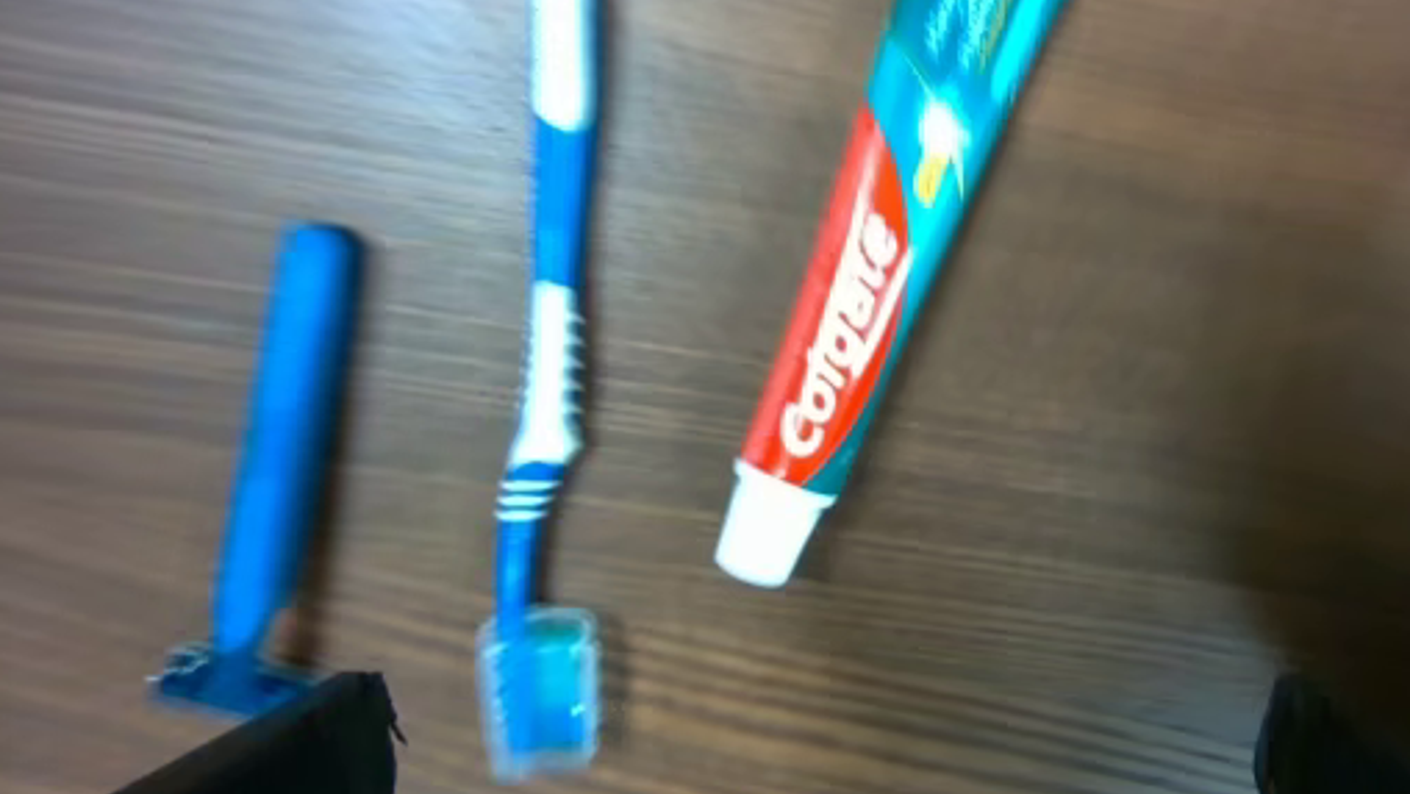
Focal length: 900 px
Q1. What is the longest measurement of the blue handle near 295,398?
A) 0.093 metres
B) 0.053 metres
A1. A

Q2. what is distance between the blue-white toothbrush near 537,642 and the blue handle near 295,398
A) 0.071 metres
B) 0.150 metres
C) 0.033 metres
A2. A

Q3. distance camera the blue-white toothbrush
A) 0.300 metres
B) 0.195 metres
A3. B

